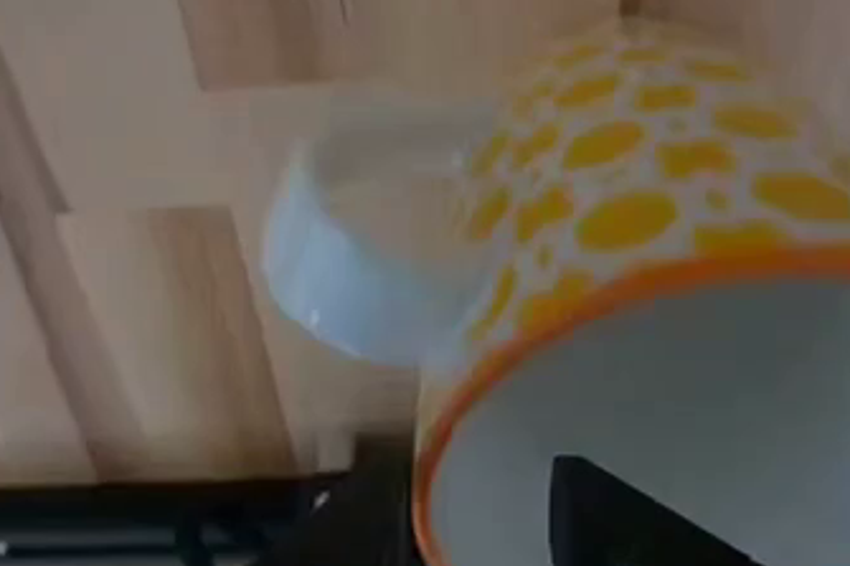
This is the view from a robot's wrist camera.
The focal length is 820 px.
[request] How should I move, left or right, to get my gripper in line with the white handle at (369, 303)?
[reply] Left.
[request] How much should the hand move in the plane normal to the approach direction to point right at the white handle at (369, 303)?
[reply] Left by 0.7 in and up by 1.0 in.
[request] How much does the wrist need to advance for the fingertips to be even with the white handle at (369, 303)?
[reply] Around 0.4 in.
